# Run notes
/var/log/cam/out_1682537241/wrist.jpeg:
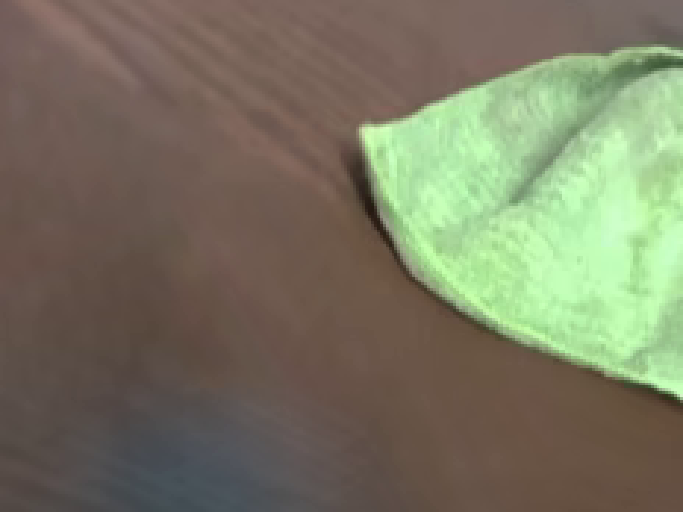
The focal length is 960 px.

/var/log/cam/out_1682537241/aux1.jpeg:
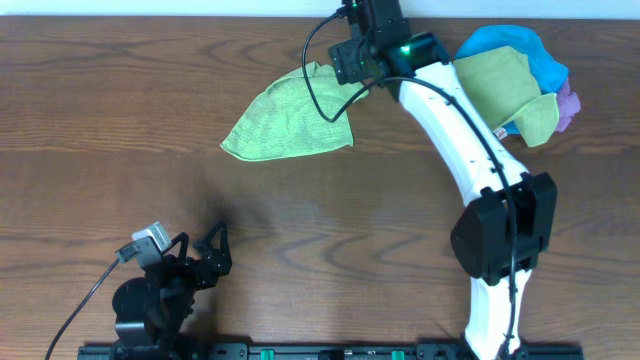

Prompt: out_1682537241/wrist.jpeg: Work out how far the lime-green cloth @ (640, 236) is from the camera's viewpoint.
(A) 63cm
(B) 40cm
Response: B

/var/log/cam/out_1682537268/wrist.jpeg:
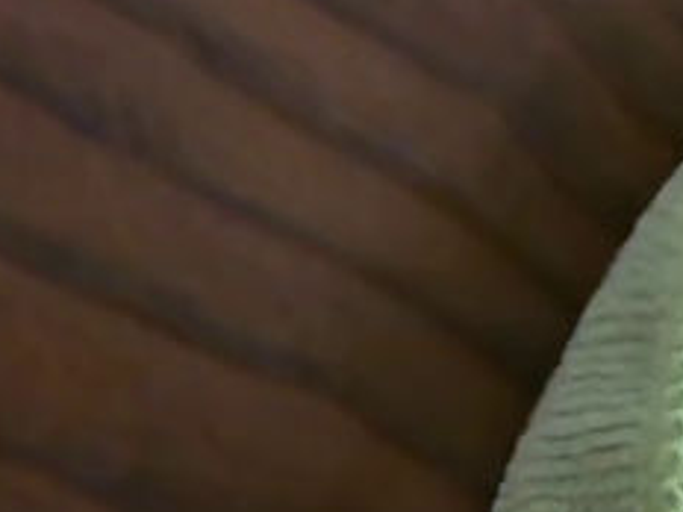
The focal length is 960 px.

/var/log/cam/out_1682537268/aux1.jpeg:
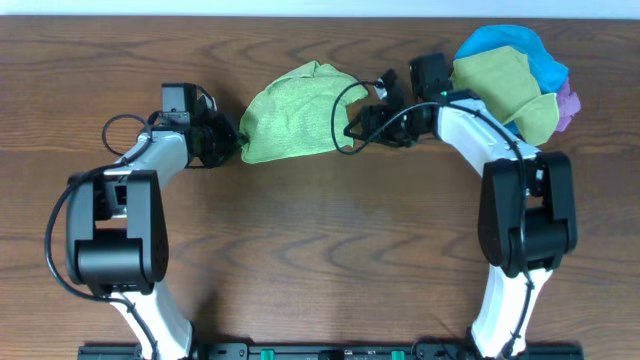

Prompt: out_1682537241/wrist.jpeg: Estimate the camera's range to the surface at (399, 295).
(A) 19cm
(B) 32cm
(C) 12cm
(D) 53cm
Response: B

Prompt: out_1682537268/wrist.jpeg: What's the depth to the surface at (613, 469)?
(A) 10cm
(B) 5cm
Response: A

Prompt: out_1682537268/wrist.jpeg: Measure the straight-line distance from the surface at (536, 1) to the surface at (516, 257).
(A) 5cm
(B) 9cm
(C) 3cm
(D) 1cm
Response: C

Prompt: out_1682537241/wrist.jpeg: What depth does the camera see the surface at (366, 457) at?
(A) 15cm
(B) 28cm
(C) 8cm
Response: B

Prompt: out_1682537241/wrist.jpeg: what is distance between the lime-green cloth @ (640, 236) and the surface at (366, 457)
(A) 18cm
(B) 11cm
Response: A

